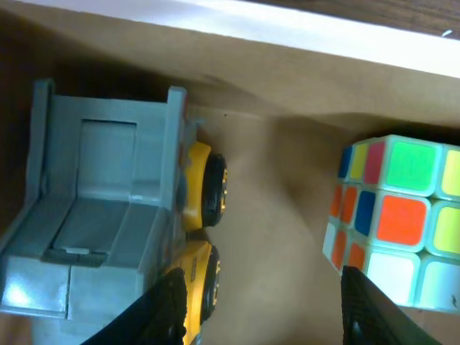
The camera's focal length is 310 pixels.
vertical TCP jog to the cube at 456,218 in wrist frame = Up 14 mm
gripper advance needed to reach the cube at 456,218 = 15 mm
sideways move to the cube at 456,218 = Right 67 mm
